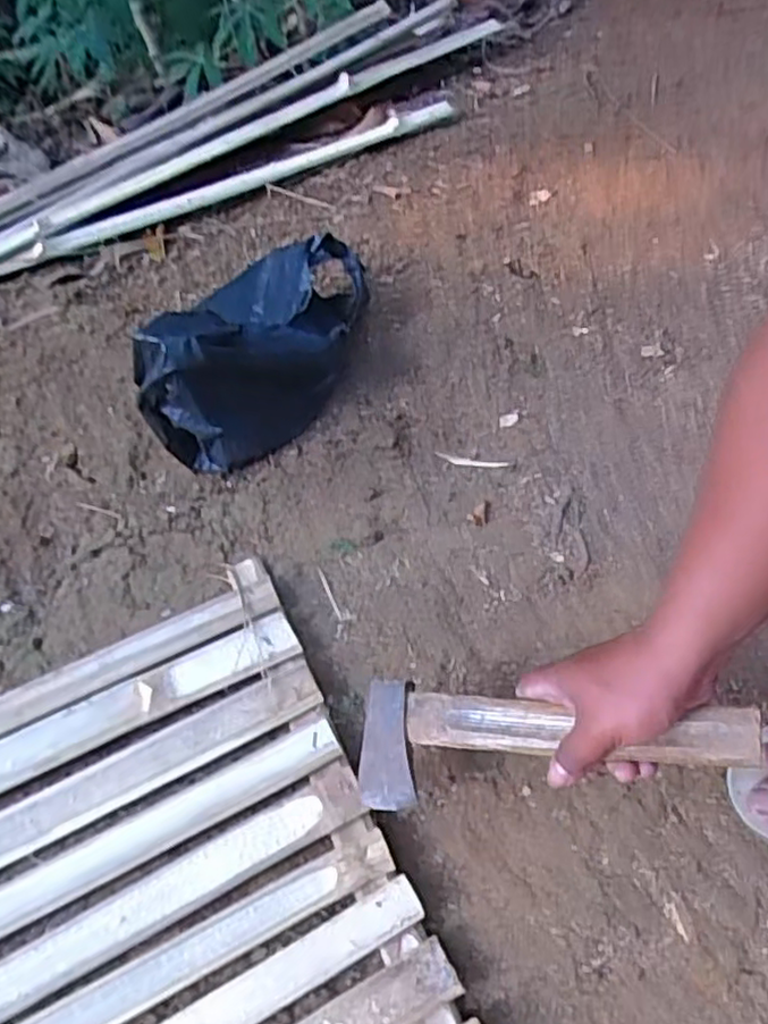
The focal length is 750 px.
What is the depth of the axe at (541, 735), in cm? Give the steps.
Edge pixels: (360, 745), (761, 745)
Actual size ≈ 26.7 cm
Size in the image = 761 - 360 = 401 px
Distance = focal length × actual size / size in the image = 750 × 26.7 / 401 = 49.9 cm
